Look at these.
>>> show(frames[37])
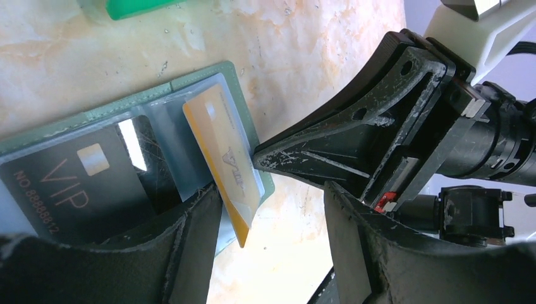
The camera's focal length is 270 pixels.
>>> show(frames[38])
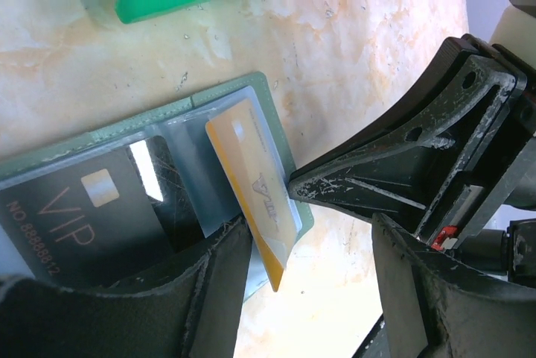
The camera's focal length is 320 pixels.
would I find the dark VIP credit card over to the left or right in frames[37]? left
